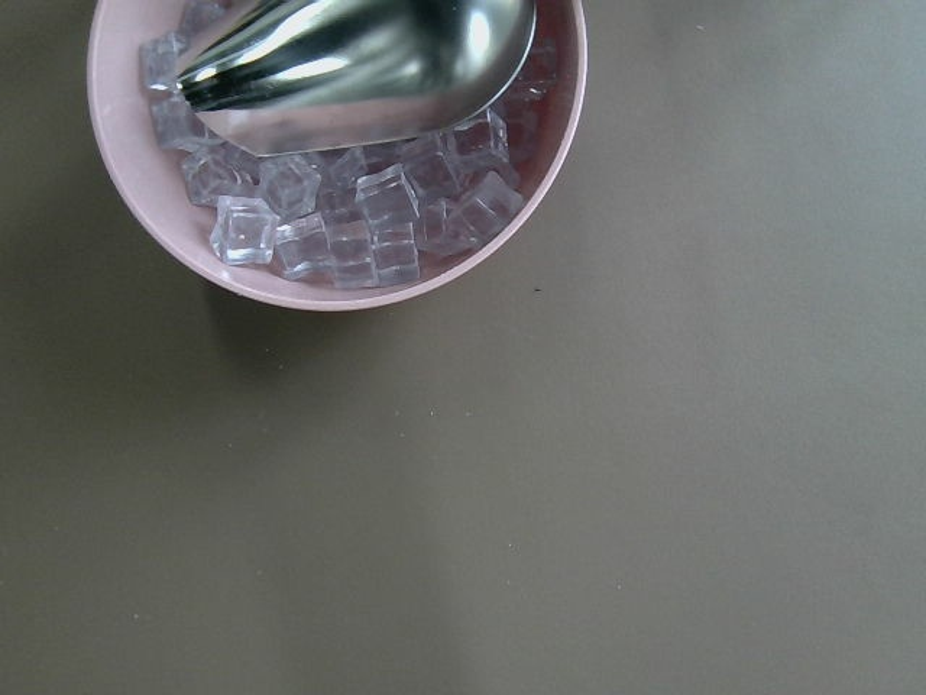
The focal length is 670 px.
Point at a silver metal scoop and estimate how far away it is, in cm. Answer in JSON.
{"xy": [291, 76], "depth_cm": 26.0}
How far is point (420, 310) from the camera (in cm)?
34.9
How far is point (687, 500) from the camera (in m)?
0.34
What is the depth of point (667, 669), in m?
0.33
